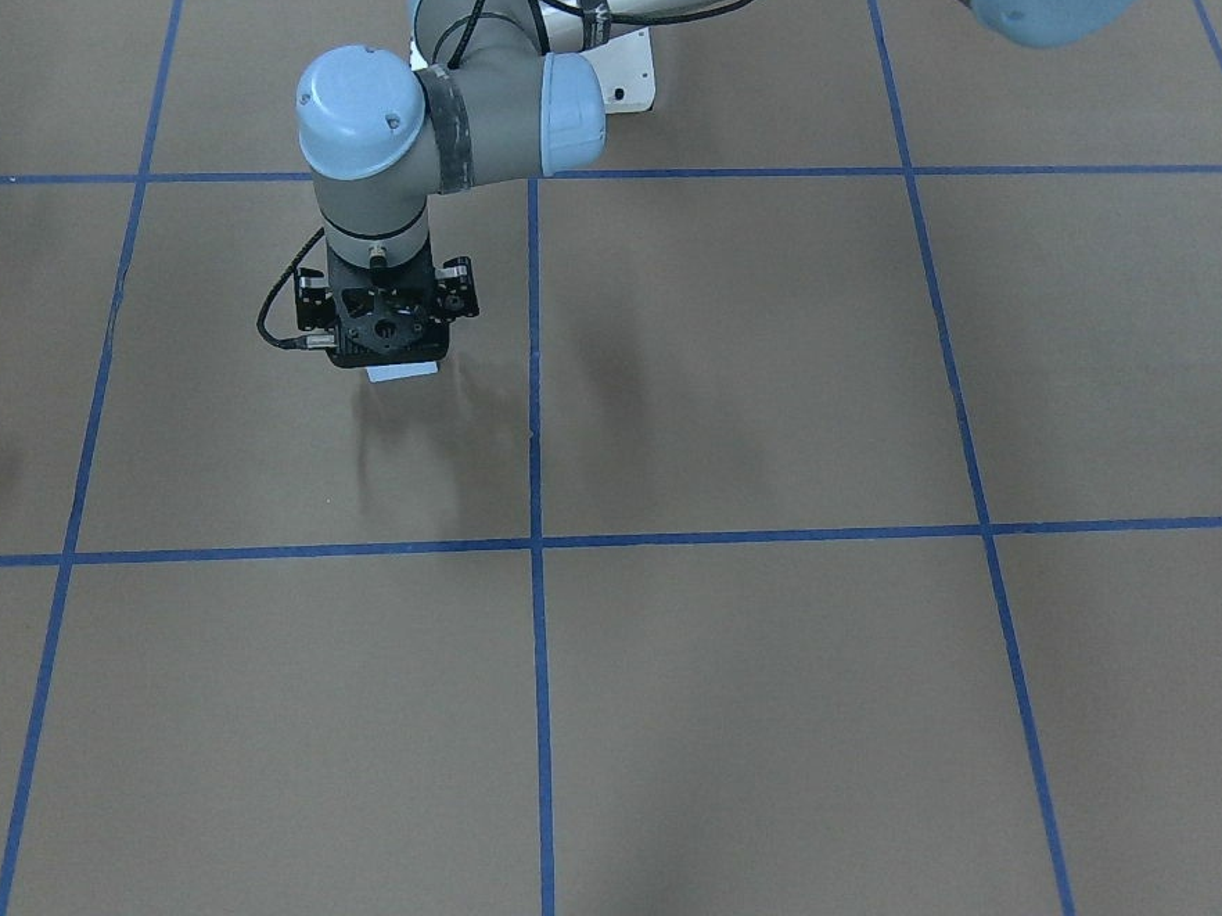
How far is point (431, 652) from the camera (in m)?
0.792
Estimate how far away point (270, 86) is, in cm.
102.7
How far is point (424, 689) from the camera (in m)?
0.778
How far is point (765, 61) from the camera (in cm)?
108.2
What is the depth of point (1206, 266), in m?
0.992
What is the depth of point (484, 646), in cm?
79.8
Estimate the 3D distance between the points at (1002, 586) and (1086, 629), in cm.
7.6
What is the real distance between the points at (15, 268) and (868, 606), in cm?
85.9
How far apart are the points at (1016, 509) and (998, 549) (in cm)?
4.9
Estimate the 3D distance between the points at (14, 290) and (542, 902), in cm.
73.9
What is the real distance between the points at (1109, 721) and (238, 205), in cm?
93.0
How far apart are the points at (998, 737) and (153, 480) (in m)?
0.752
